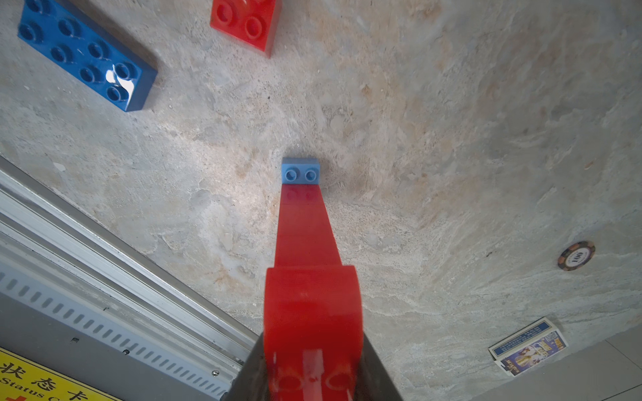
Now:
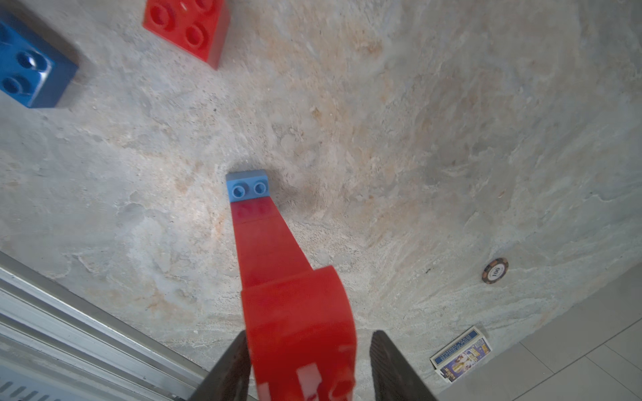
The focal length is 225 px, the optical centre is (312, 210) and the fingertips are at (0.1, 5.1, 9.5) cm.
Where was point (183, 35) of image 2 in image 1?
[244, 28]
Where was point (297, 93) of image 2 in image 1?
[347, 72]
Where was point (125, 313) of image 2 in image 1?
[198, 285]
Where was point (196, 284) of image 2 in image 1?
[254, 262]
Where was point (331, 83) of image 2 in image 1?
[382, 56]
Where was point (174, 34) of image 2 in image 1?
[236, 29]
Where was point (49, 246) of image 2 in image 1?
[141, 227]
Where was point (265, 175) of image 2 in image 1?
[316, 162]
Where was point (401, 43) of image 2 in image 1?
out of view
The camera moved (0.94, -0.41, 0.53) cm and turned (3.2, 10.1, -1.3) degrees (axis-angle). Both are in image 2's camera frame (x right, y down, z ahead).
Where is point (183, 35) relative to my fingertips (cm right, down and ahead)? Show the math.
In image 1: (244, 28)
Lens distortion: small
Without the rotation = (244, 28) rotated by (-3.2, -10.1, 1.3) degrees = (206, 34)
Parallax in x = 206 - 183 = 23 px
Pixels from centre = 206 - 312 = -106 px
Depth = (focal length · move right - pixels from centre · move ahead) / parallax = (225 · 0.94 - (-106) · 0.53) / 23 = (211.5 - (-56.18)) / 23 = 267.68 / 23 = 11.6 cm
Right of the camera ≈ -6.6 cm
Down from the camera ≈ -8.4 cm
Offset = (right, down, depth) - fingertips = (-6.6, -8.4, 11.6) - (0.1, 5.1, 9.5) = (-6.7, -13.5, 2.1) cm
Between the fingers? no
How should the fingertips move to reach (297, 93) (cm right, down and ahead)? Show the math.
In image 1: (347, 72)
Lens distortion: small, but non-square pixels can throw off triangulation
Depth by eye ≈ 17.8 cm
Right of the camera ≈ -1.2 cm
Down from the camera ≈ -8.7 cm
Offset = (right, down, depth) - fingertips = (-1.2, -8.7, 17.8) - (0.1, 5.1, 9.5) = (-1.3, -13.8, 8.3) cm
Between the fingers? no
